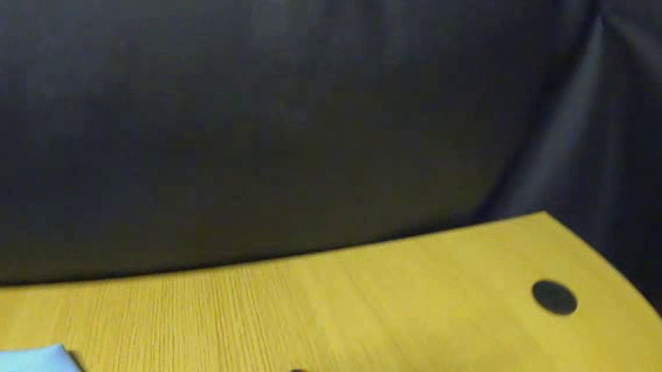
The distance between the lens and the point at 247,353 is 23.0 centimeters.
From the point at 83,336 to the point at 225,359 it is 11.5 centimeters.
The depth of the point at 142,34 is 20.6 centimeters.
The distance from the camera to the point at 9,138 is 19.0 centimeters.
The estimated depth of the point at 15,326 from the camera is 20.1 centimeters.
From where the picture was taken, the point at 133,124 is about 23.1 centimeters away.
